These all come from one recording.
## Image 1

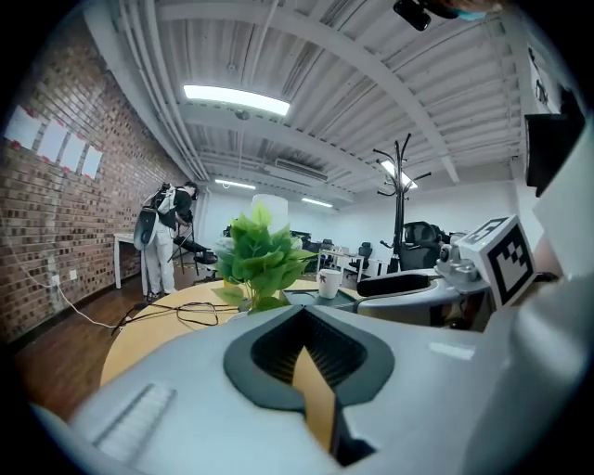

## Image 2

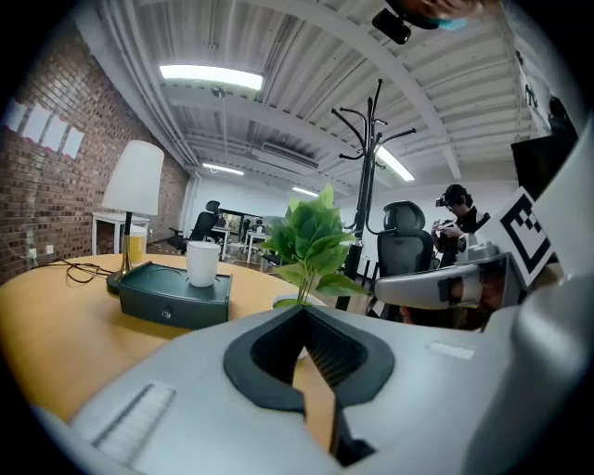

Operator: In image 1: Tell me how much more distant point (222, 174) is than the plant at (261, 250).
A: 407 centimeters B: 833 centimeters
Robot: A: 407 centimeters
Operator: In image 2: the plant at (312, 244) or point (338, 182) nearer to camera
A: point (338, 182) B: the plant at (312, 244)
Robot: B: the plant at (312, 244)
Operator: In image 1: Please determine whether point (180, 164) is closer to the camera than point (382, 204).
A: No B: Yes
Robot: B: Yes
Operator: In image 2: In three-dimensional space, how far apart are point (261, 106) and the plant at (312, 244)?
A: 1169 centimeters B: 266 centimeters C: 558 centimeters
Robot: B: 266 centimeters
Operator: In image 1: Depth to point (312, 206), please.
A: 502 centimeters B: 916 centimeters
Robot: A: 502 centimeters
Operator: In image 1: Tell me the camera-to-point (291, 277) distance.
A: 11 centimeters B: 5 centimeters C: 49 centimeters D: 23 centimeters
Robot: D: 23 centimeters
